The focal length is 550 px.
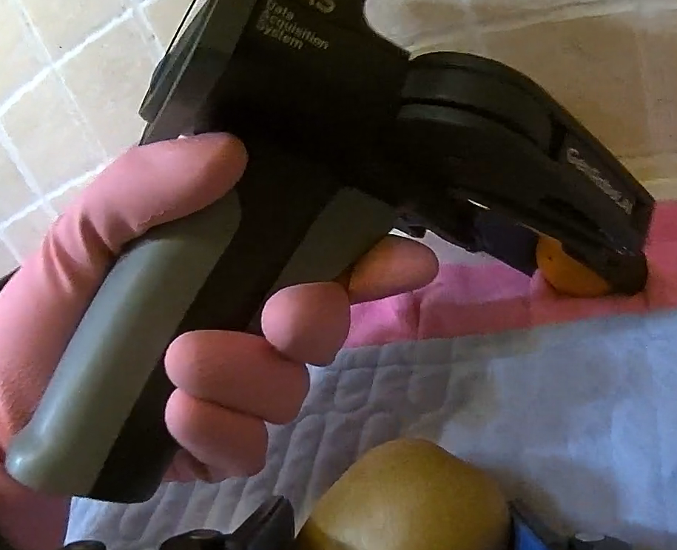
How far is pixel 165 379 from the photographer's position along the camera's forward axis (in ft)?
0.453

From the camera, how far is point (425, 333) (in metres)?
0.241

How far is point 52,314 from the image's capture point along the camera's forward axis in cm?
13.5

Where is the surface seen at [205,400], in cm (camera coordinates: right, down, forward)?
(-3.5, 3.1, 13.8)

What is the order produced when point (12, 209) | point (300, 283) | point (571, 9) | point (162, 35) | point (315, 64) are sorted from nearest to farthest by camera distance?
point (315, 64), point (300, 283), point (571, 9), point (162, 35), point (12, 209)

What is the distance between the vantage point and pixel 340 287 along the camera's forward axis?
0.154 m

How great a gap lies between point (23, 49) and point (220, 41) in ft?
0.856

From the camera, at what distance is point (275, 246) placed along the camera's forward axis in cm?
14.9

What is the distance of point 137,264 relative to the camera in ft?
0.440

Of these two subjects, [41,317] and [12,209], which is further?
[12,209]

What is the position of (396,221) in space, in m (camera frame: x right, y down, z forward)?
(0.018, -0.017, 0.175)

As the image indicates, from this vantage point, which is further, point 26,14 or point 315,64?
point 26,14

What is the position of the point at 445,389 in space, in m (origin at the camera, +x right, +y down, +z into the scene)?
(0.041, 0.044, 0.210)

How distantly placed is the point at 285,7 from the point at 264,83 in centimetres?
1.9

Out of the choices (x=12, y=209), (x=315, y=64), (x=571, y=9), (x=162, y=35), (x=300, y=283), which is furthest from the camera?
(x=12, y=209)

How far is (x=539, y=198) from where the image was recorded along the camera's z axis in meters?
0.147

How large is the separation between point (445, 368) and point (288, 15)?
15.0 centimetres

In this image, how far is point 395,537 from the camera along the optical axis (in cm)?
10.9

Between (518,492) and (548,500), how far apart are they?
1.1cm

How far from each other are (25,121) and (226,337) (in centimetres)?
28.9

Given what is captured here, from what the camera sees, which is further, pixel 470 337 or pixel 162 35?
pixel 162 35

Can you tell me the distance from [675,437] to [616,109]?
0.509ft

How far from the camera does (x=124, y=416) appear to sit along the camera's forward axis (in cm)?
13.3
